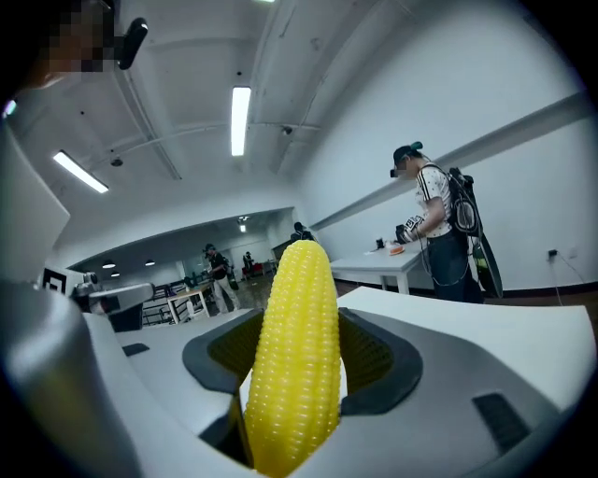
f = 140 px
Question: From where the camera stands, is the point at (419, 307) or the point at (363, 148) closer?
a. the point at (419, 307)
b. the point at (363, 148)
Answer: a

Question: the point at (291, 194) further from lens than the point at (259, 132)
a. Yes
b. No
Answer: a

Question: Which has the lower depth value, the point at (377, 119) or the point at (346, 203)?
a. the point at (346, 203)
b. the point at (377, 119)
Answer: b

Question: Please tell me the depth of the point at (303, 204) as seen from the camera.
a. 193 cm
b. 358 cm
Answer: b

